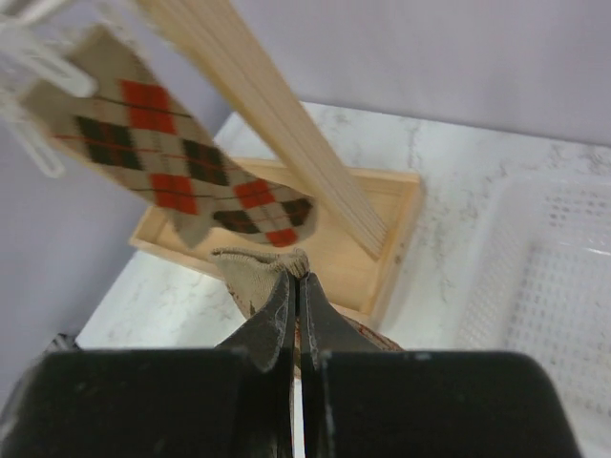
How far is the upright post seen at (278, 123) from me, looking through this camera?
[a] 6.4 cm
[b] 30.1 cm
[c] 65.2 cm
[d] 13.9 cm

[b] 30.1 cm

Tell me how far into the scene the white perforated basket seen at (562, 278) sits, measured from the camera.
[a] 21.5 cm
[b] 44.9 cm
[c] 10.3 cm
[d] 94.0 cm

[b] 44.9 cm

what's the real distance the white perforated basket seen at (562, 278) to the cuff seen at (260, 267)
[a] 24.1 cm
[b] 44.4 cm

[b] 44.4 cm

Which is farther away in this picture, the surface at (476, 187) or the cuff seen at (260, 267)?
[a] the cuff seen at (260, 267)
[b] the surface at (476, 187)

[b] the surface at (476, 187)

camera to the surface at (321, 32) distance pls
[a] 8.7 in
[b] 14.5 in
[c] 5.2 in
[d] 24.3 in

[d] 24.3 in

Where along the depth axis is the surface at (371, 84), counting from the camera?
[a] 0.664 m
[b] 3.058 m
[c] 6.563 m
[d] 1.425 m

[a] 0.664 m

